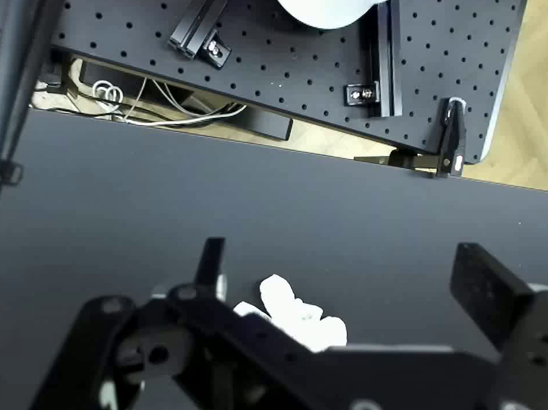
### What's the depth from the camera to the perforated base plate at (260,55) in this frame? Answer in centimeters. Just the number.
49.3

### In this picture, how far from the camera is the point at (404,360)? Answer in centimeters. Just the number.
9.4

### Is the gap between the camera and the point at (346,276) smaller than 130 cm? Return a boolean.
True

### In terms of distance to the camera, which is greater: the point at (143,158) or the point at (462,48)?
point at (462,48)

